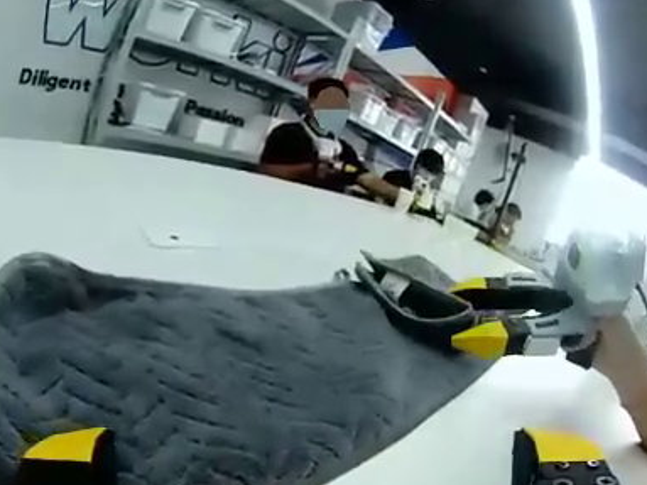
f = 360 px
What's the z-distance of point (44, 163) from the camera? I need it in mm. approx. 475 millimeters
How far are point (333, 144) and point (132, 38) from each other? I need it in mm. approx. 1210 millimeters
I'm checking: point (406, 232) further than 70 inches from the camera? no
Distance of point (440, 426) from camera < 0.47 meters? yes
